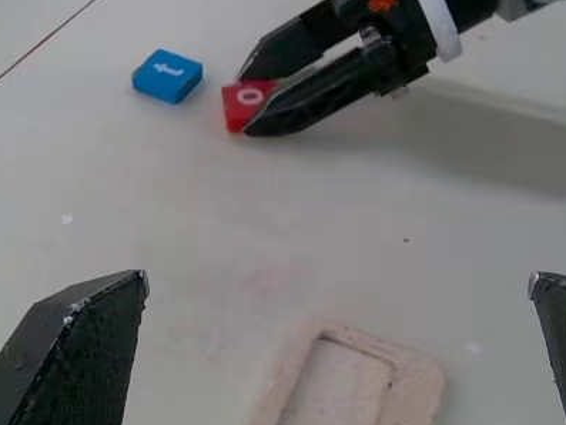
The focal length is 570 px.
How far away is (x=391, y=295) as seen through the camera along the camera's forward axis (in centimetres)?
23.3

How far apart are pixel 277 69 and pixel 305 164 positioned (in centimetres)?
6.1

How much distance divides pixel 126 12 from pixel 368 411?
0.285 meters

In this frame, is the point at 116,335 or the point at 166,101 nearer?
the point at 116,335

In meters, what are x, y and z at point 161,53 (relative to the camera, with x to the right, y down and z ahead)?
(-0.068, -0.089, 0.321)

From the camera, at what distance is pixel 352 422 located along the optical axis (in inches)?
7.66

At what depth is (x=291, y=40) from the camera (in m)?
0.301

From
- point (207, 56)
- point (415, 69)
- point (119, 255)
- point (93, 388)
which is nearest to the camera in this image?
point (93, 388)

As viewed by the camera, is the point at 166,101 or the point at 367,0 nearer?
the point at 367,0

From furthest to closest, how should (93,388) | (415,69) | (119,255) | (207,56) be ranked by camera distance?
(207,56) → (415,69) → (119,255) → (93,388)

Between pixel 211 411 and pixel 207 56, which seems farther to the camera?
pixel 207 56

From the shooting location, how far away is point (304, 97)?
281 millimetres

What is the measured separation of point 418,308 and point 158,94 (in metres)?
0.177

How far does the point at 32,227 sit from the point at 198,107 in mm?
108

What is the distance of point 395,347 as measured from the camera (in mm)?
214

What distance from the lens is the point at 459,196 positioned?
27.3 centimetres

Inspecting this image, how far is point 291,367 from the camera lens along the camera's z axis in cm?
20.7

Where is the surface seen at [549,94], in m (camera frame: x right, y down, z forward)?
(0.158, -0.070, 0.334)

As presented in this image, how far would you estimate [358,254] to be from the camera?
0.247m

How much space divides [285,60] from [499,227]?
14.0 cm

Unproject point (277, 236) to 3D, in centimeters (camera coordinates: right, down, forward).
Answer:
(-0.3, 1.1, 25.2)

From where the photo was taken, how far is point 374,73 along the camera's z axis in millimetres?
272

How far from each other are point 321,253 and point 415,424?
8.4 centimetres
